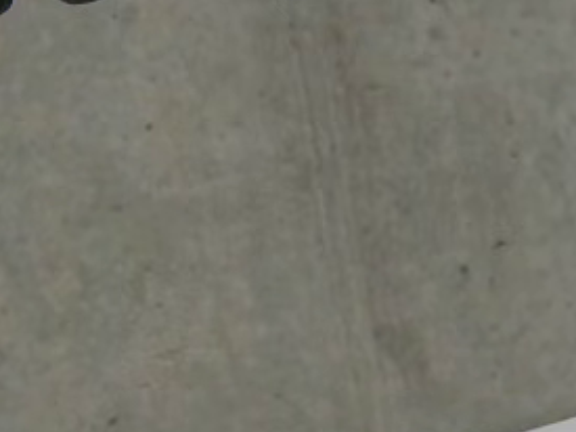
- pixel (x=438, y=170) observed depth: 68.7 centimetres
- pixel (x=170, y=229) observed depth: 64.3 centimetres
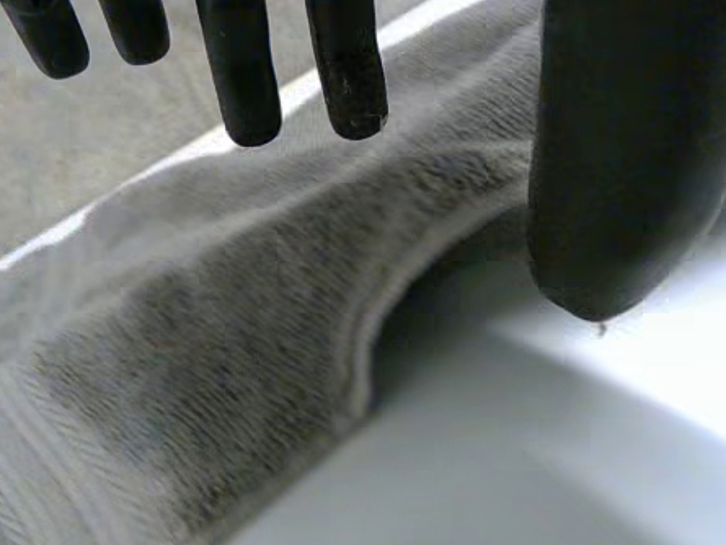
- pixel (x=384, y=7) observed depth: 72.1 centimetres
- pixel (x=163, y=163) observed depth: 63.4 centimetres
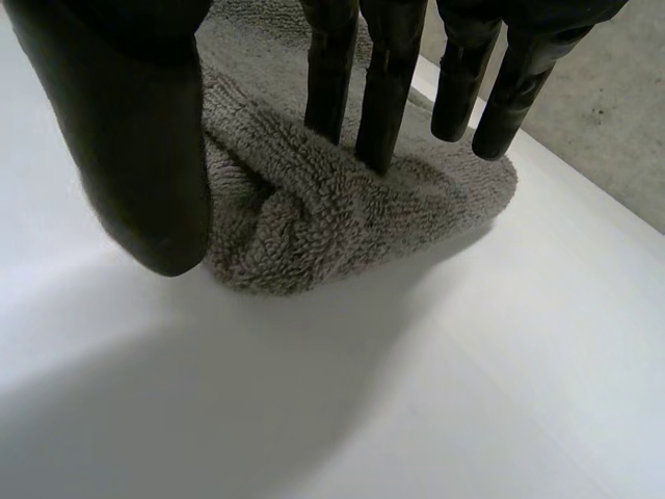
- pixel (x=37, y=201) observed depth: 20.2 centimetres
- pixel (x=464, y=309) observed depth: 26.8 centimetres
